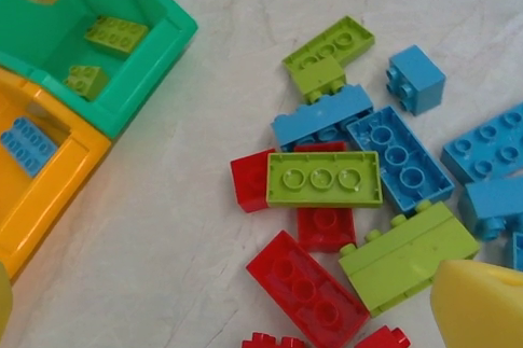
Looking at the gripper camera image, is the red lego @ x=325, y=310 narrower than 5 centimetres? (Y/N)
Y.
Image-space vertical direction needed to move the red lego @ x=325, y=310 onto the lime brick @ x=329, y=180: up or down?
up
